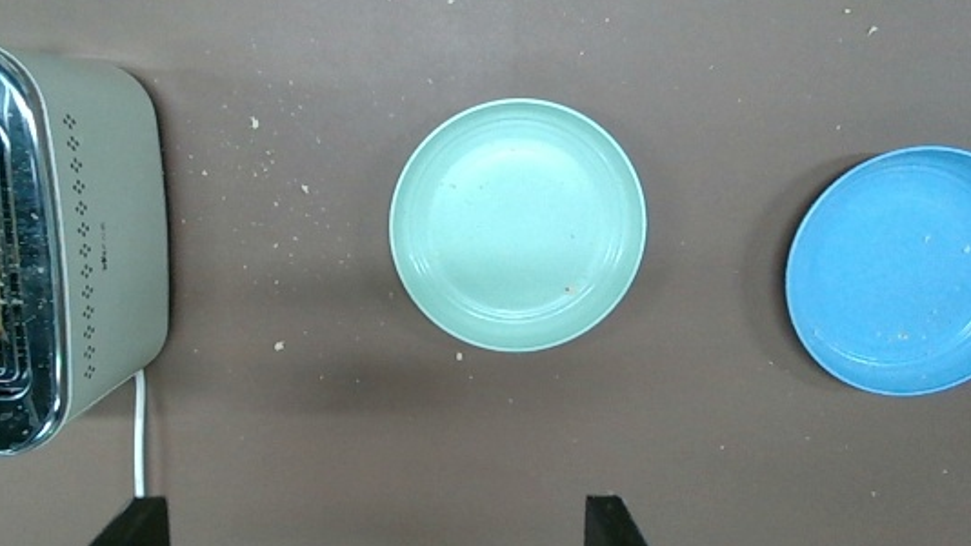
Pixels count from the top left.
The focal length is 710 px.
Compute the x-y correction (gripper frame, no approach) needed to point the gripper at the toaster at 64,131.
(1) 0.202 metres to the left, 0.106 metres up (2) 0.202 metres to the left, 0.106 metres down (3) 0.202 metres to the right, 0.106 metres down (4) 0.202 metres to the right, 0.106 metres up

1

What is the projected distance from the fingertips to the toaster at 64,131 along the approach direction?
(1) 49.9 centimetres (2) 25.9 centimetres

2

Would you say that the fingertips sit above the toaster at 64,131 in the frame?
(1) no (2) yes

1

